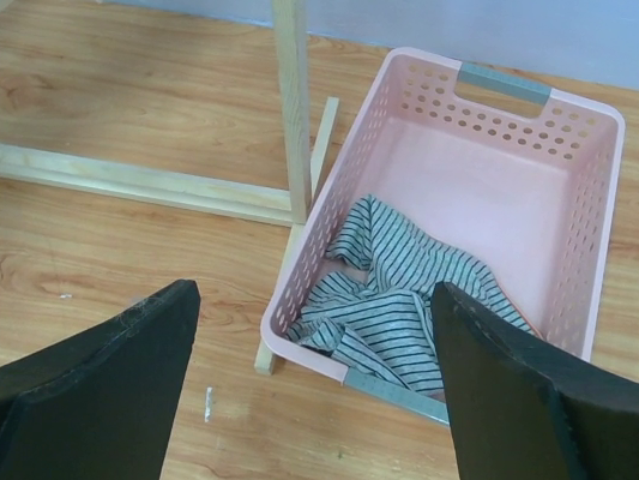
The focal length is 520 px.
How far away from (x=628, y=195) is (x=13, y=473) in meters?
0.539

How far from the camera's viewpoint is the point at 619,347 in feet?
1.370

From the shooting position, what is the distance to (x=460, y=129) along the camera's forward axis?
49.8 cm

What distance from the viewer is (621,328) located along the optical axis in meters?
0.425

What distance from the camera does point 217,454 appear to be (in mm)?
385

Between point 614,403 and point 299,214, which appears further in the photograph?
point 299,214

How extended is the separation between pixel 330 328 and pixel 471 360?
0.717ft

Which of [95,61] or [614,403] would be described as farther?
[95,61]

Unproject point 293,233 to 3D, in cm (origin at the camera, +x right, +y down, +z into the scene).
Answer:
(-2.2, -0.6, 44.4)

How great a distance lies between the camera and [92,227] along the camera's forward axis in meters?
0.470

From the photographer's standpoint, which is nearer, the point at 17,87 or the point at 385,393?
the point at 385,393

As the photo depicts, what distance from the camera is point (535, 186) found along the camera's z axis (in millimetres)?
485

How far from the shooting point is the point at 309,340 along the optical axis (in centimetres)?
32.8

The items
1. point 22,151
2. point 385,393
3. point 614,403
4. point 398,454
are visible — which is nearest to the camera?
point 614,403

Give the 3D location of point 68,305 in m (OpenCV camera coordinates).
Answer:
(-0.210, 0.055, 0.438)

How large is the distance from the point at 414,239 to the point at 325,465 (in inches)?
7.32

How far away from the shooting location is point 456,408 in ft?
0.400

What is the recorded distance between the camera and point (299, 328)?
0.394m

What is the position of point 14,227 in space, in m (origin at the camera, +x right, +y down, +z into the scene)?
(-0.275, -0.012, 0.471)

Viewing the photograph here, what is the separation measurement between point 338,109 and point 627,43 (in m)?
0.296

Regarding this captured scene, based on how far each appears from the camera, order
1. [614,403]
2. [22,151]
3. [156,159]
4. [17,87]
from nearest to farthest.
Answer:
[614,403] → [22,151] → [156,159] → [17,87]

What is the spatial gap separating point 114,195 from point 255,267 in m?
0.150

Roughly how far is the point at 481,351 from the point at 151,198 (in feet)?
1.365
